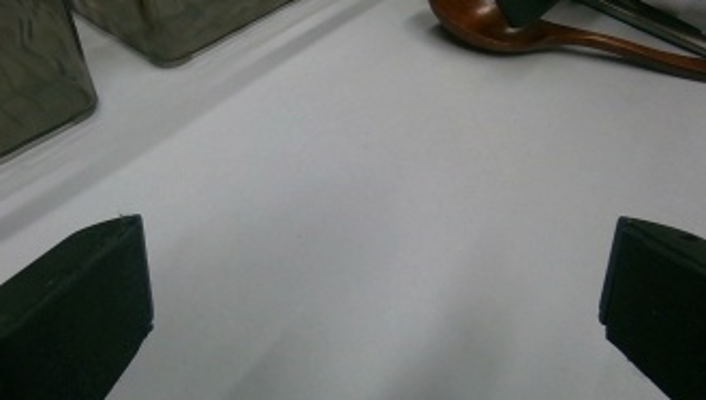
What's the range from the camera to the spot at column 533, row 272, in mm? That's 160 millimetres.
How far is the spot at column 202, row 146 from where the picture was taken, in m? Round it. The depth is 0.18 metres.
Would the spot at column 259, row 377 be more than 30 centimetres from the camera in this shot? no
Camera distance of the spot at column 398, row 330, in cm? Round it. Estimated at 14 centimetres.
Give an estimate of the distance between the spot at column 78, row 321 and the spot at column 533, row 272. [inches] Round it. My estimate is 5 inches.
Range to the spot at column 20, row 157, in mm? Maybe 162 millimetres.
